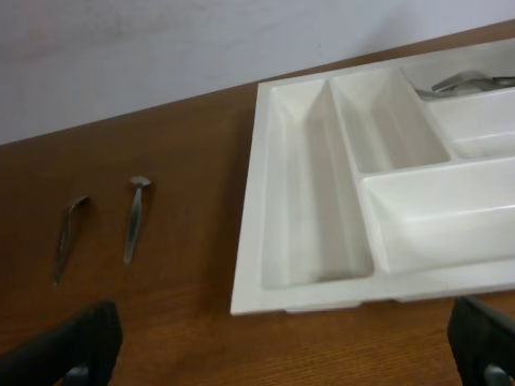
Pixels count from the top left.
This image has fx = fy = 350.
tool tip to the metal spoon at (140, 181):
14 inches
